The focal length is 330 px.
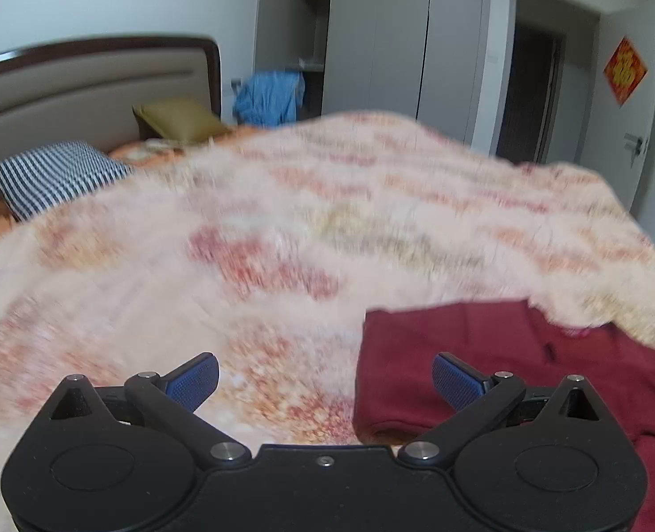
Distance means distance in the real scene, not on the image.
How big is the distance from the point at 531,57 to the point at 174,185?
4313 millimetres

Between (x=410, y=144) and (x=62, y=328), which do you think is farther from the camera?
(x=410, y=144)

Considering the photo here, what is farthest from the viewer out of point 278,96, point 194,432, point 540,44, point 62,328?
point 540,44

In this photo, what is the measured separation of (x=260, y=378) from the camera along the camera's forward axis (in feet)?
0.916

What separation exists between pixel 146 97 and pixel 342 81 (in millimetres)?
1718

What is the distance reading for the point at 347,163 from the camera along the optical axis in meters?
0.929

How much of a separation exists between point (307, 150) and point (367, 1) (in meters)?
2.101

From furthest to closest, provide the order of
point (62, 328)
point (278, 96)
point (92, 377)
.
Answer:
point (278, 96) → point (62, 328) → point (92, 377)

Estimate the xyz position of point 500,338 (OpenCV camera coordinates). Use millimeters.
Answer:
(202, 83, 343)

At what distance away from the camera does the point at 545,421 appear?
2.42 inches

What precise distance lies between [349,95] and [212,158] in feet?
6.801

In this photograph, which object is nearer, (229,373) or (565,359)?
(229,373)

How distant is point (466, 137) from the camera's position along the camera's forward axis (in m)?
2.387

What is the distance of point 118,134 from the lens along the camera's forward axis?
119.1 cm

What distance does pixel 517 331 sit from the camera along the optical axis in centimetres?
35.3

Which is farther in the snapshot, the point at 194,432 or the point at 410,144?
the point at 410,144

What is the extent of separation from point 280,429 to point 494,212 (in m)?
0.713

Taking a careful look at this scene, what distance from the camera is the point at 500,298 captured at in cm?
42.3

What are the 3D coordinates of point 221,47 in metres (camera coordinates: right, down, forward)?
(-0.753, -1.571, 1.917)

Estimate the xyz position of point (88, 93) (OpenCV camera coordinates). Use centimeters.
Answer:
(-100.4, -74.0, 98.4)

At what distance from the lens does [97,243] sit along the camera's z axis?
449 mm

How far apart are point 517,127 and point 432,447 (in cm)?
442.6

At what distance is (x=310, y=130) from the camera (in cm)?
126.2
